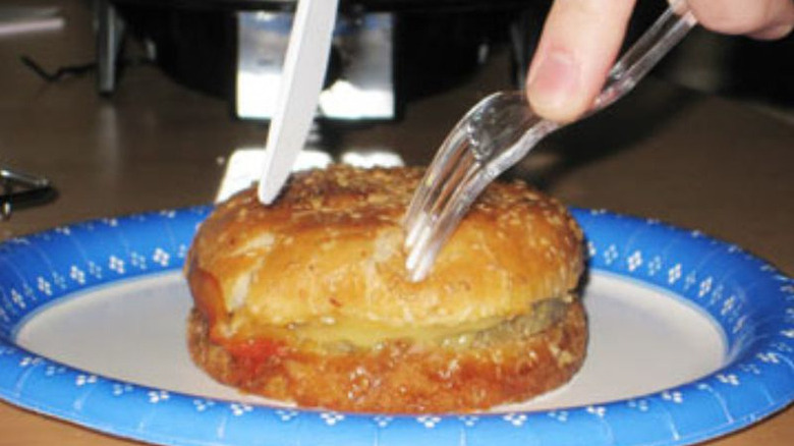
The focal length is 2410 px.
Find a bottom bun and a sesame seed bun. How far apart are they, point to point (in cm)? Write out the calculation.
Bottom bun: pixel (404, 371), depth: about 62.4 cm
Sesame seed bun: pixel (365, 307), depth: about 61.7 cm
Offset across the image: about 2.0 cm
Depth offset = 62.4 - 61.7 = 0.7 cm
Total distance = sqrt(offset across the image^2 + depth offset^2) = sqrt(2.0^2 + 0.7^2) = 2.1 cm
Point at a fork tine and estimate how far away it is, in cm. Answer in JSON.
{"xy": [438, 179], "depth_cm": 62.8}
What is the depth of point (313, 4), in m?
0.591
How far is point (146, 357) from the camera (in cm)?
65.3
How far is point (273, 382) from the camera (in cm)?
62.8
